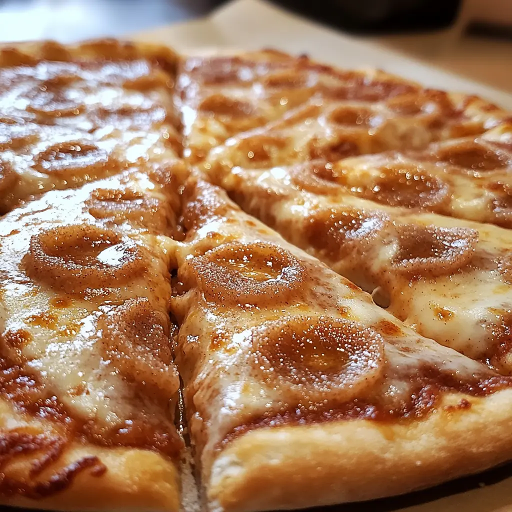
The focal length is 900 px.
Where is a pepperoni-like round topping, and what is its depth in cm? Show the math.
Pixel: (318, 358)
Edges: (252, 351), (383, 365)
Apparent size = √((383 − 252)² + (365 − 351)²) = 132 px
Actual size ≈ 3.9 cm
Depth = focal length × actual size / apparent size = 900 × 3.9 / 132 = 26.6 cm
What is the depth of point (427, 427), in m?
0.255
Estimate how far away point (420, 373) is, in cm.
26.7
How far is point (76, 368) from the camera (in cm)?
25.7
